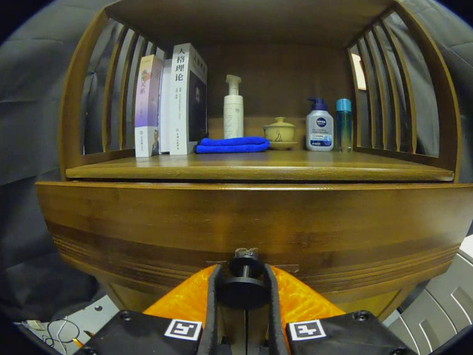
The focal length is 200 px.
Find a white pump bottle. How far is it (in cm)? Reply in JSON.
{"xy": [233, 100], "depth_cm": 39.1}
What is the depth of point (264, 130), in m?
0.433
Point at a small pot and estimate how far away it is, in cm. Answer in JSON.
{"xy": [280, 131], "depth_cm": 41.1}
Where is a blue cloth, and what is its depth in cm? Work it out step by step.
Position in the image: (238, 144)
Opposite edges: (197, 145), (269, 144)
Apparent size = √((269 − 197)² + (145 − 144)²) = 72 px
Actual size ≈ 13.1 cm
Distance = focal length × actual size / apparent size = 200 × 13.1 / 72 = 36.4 cm
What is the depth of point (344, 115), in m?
0.387
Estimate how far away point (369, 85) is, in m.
0.347
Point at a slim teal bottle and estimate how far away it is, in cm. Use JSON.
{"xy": [344, 122], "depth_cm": 39.5}
